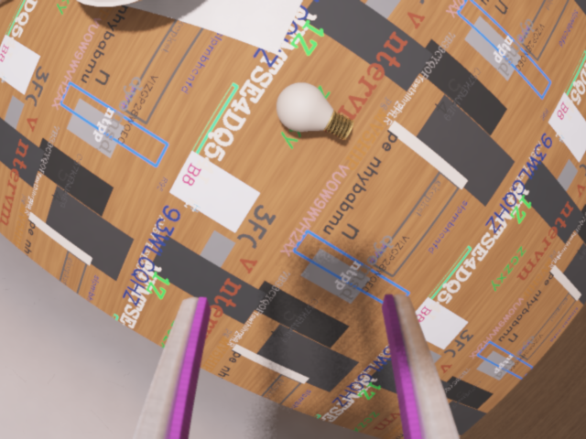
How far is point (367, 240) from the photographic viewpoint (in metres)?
0.278

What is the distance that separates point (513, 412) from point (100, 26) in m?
2.214

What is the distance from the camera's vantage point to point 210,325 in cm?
30.2

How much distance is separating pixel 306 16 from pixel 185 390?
0.820 feet

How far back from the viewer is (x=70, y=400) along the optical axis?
0.792 ft

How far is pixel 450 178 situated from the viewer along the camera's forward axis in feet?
0.861

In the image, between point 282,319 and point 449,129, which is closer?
point 449,129

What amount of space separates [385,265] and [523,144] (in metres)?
0.171

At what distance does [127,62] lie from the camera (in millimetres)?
231

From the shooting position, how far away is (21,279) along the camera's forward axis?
0.312 metres

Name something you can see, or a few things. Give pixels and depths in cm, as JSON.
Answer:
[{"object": "bulb", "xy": [310, 112], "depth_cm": 21.5}]

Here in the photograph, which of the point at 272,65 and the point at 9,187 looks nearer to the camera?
the point at 272,65

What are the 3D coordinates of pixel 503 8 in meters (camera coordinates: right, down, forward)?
(0.183, -0.186, 0.216)

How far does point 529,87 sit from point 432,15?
0.112m

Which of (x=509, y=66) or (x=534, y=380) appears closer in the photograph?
(x=509, y=66)

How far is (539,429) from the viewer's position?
4.904ft

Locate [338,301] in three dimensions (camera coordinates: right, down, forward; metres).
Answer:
(0.040, 0.073, 0.295)

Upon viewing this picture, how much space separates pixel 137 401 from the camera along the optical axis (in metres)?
0.293
